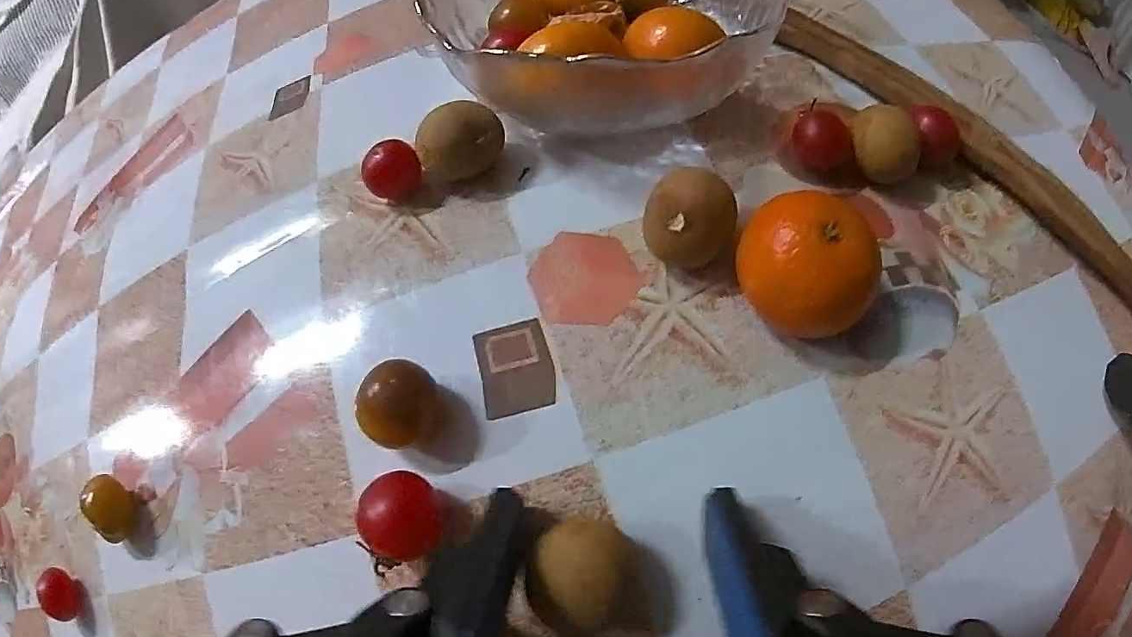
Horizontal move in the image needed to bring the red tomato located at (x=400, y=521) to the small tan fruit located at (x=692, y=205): right.
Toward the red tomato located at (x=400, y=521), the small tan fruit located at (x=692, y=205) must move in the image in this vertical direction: down.
